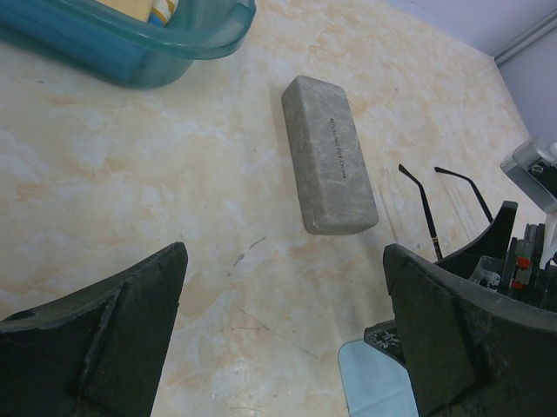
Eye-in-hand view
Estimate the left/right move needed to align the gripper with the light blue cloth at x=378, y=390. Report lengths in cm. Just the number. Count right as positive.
8.2
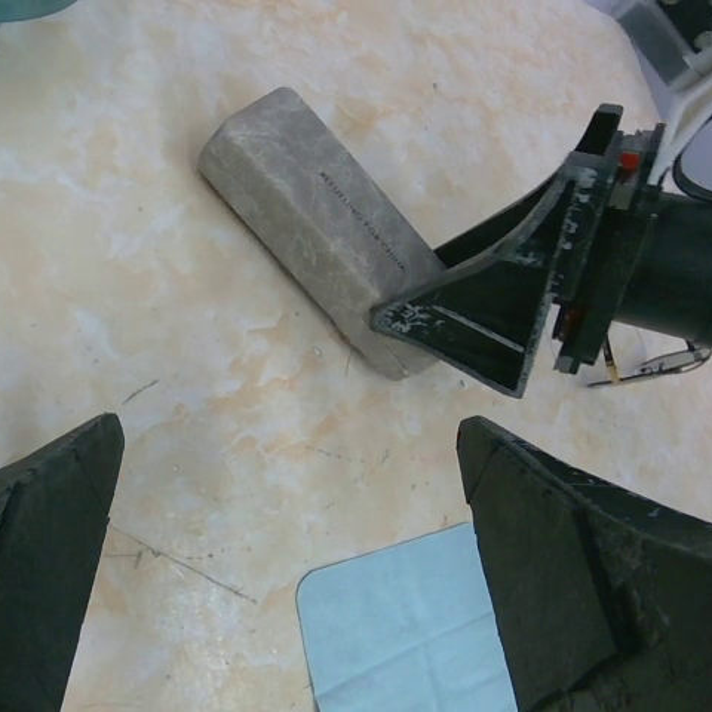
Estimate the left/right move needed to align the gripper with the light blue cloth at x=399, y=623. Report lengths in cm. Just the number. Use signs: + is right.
5.6
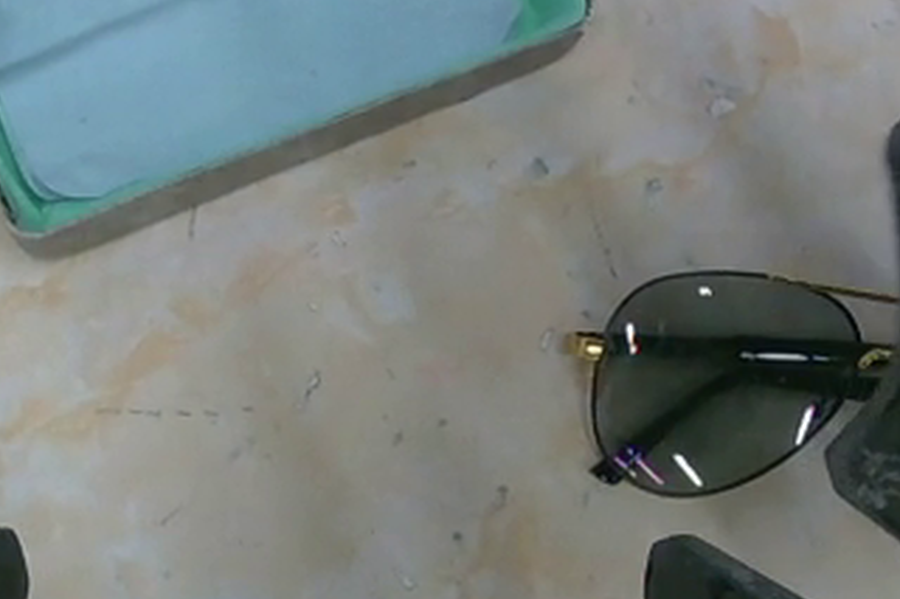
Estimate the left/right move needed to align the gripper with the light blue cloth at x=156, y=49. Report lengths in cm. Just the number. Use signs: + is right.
-4.7
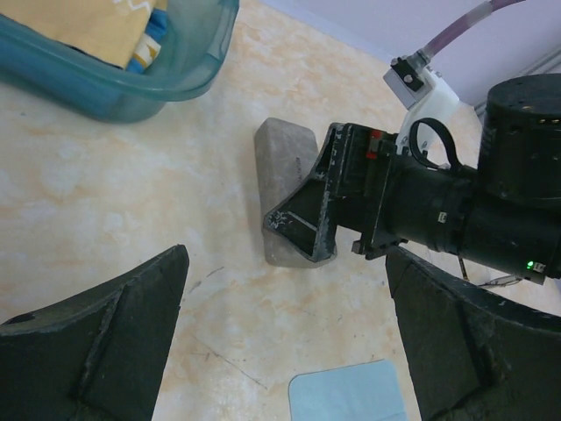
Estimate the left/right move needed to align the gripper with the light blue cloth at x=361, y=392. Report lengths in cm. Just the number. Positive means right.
7.3
